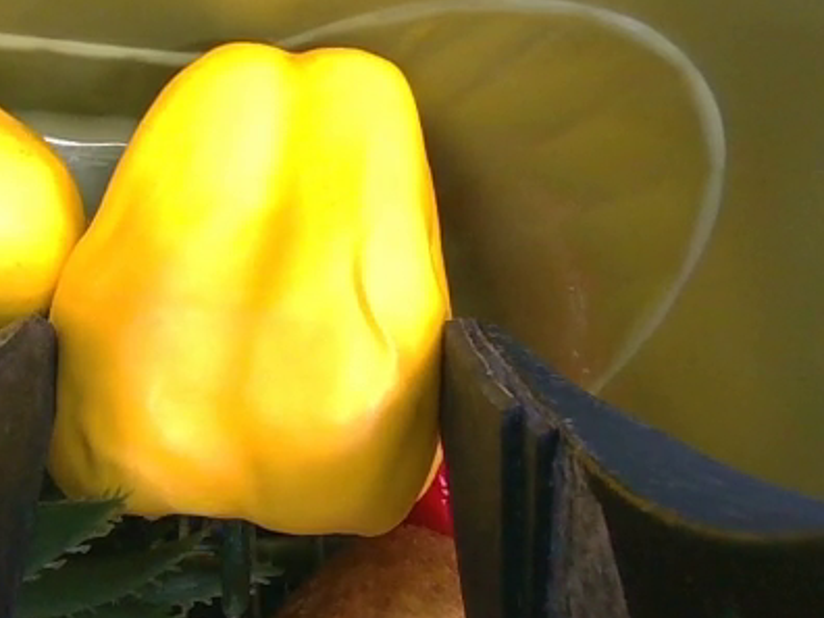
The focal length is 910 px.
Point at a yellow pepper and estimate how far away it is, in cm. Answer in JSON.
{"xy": [246, 313], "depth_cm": 13.7}
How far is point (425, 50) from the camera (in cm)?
16.0
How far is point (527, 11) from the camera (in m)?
0.143
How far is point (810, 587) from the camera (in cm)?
4.8
